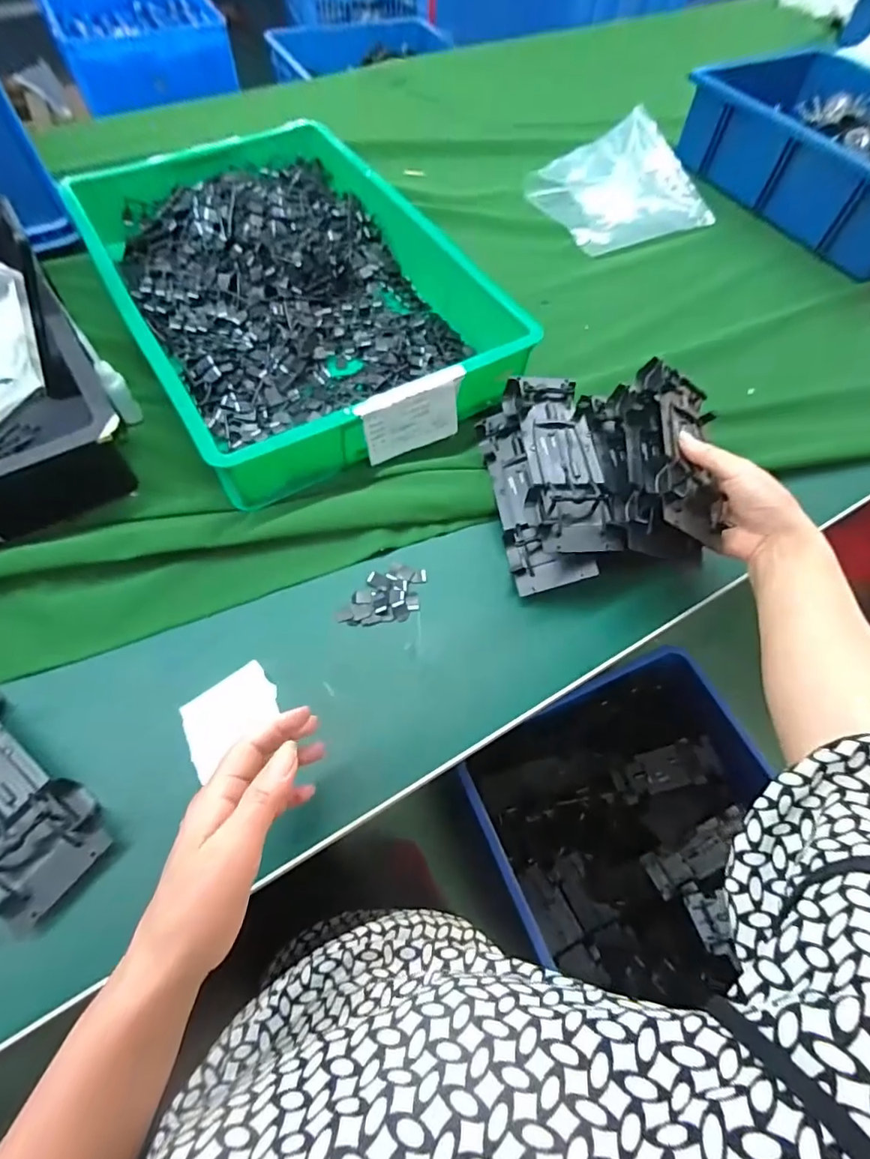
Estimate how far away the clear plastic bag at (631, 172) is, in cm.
74.0
